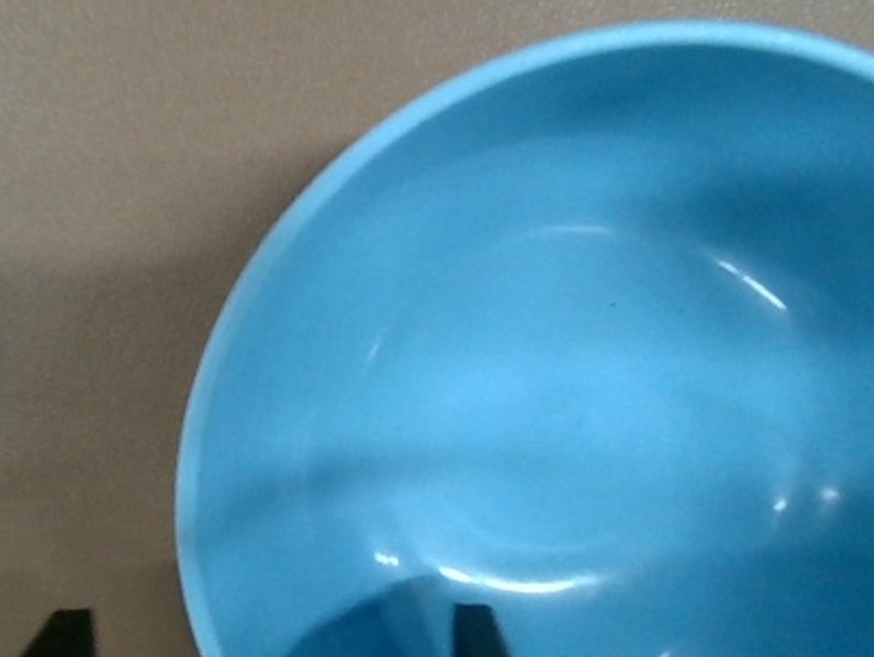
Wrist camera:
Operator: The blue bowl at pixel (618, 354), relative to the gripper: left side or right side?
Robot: right
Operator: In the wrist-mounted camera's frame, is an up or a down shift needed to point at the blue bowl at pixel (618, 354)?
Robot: up
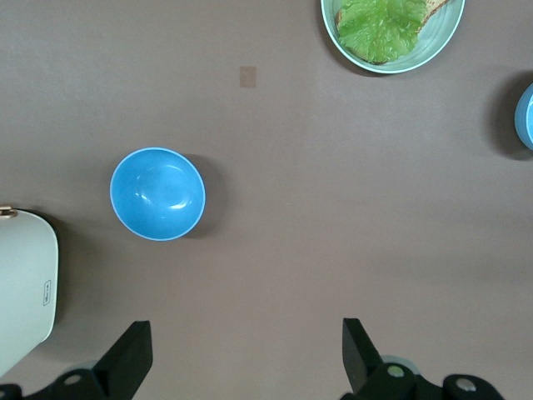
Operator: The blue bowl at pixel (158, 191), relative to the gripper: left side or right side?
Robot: left
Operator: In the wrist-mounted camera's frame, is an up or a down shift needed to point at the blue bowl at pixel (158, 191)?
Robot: up
